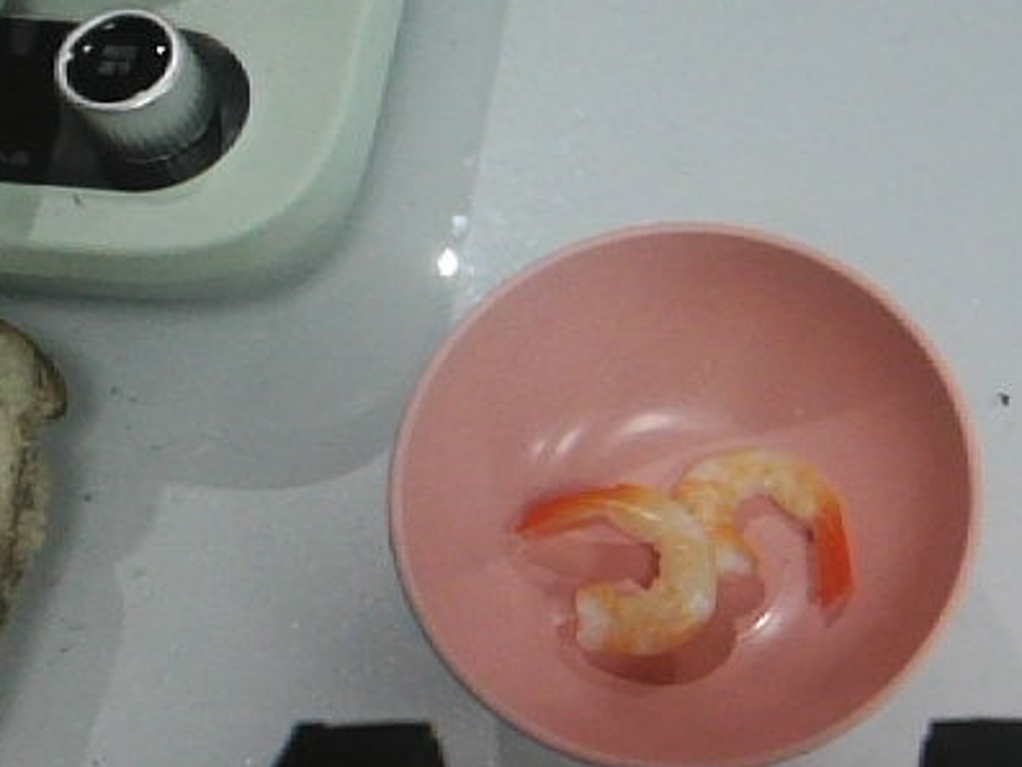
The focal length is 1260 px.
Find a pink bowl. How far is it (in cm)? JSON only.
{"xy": [657, 348], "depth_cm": 34.1}
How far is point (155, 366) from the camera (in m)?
0.373
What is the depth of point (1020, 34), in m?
0.406
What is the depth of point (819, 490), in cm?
33.7
